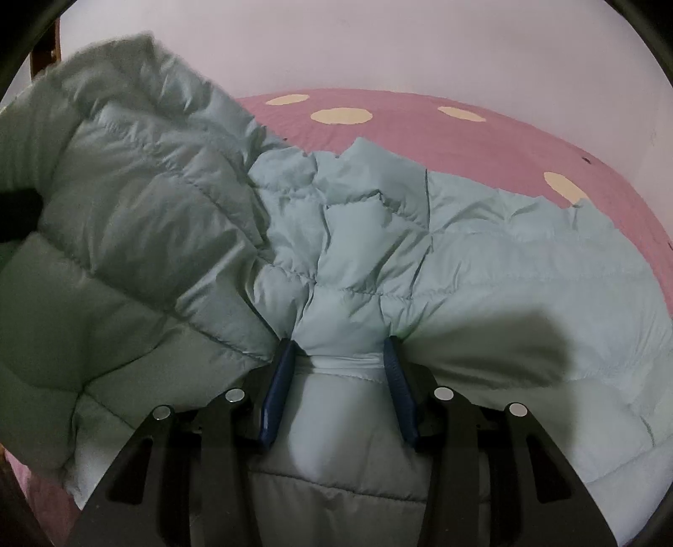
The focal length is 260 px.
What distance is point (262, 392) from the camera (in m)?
0.078

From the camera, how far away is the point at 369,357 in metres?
0.116

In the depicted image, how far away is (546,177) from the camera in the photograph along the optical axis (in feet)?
0.852

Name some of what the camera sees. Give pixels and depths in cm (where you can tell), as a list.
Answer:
- sheet (400, 126): 32.9 cm
- jacket (505, 261)

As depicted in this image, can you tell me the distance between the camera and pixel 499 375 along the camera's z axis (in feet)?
0.325

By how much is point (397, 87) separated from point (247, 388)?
752mm

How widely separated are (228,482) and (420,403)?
60mm

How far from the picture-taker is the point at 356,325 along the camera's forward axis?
0.388 feet

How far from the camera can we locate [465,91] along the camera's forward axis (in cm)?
48.4

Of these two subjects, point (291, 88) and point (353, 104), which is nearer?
point (353, 104)

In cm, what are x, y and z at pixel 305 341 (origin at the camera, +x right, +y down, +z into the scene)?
(-1.7, 2.7, 12.0)

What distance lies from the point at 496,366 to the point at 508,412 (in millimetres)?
42

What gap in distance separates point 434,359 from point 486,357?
2.6 cm

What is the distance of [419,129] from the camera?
12.78 inches

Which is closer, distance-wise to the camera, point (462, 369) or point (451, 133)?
point (462, 369)

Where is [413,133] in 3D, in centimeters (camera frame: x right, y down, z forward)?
(10.6, -21.9, 31.6)

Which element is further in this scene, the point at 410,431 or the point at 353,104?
the point at 353,104

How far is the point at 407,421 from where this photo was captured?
7.1 centimetres
